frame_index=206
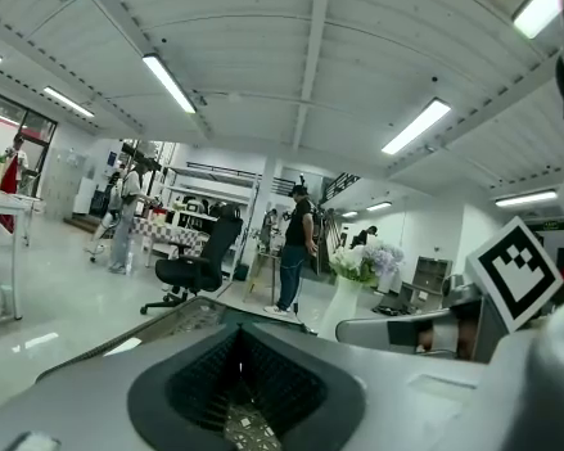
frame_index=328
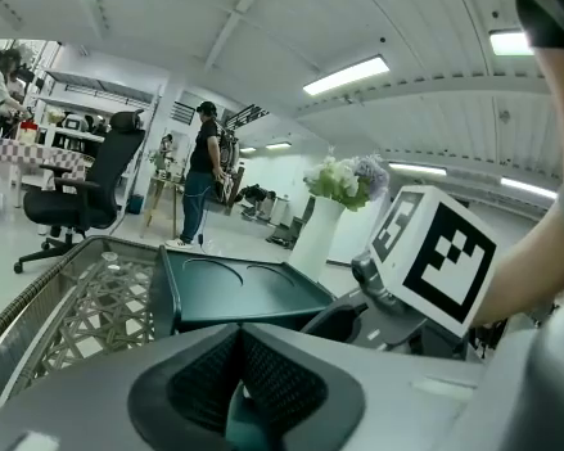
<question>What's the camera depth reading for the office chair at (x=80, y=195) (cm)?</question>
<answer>65 cm</answer>
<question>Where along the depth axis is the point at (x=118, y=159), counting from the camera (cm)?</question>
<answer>89 cm</answer>
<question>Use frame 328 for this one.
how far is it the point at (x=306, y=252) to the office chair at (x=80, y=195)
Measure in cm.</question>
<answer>111 cm</answer>
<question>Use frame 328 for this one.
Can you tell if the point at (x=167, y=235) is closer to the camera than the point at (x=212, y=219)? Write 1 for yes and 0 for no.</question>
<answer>1</answer>
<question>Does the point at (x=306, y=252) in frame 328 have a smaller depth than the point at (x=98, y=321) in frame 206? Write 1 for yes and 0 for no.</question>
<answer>1</answer>
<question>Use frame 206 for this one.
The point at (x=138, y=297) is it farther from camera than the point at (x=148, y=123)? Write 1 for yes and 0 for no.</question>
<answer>0</answer>
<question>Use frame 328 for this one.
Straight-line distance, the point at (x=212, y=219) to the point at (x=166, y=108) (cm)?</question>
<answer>225 cm</answer>
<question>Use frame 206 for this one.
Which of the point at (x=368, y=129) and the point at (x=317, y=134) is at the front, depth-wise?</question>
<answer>the point at (x=368, y=129)</answer>
